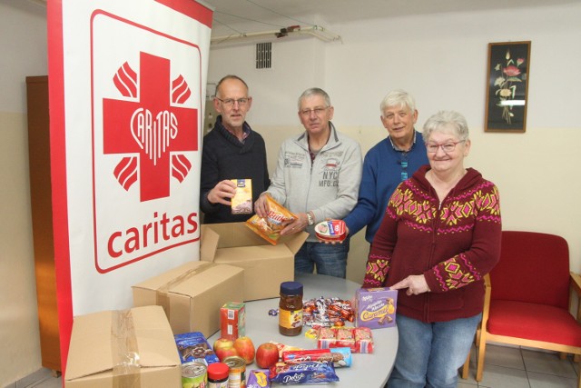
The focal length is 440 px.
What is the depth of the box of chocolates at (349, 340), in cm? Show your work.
Opposite edges: (317, 339), (373, 340)
True size ≈ 18.2 cm
Size in the image = √((373 − 317)² + (340 − 339)²) = 56 px
Distance = focal length × true size ÷ size in the image = 440 × 18.2 ÷ 56 = 143.0 cm
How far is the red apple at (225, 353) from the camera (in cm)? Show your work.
Opposite edges: (217, 356), (236, 349)
True size ≈ 5.9 cm
Size in the image = √((236 − 217)² + (356 − 349)²) = 20 px
Distance = focal length × true size ÷ size in the image = 440 × 5.9 ÷ 20 = 129.8 cm
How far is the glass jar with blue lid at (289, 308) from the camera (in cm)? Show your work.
Opposite edges: (290, 281), (290, 336)
True size ≈ 18.7 cm
Size in the image = 336 − 281 = 55 px
Distance = focal length × true size ÷ size in the image = 440 × 18.7 ÷ 55 = 149.6 cm
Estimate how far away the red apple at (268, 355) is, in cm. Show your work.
Opposite edges: (267, 342), (267, 369)
True size ≈ 7.8 cm
Size in the image = 369 − 342 = 27 px
Distance = focal length × true size ÷ size in the image = 440 × 7.8 ÷ 27 = 127.1 cm
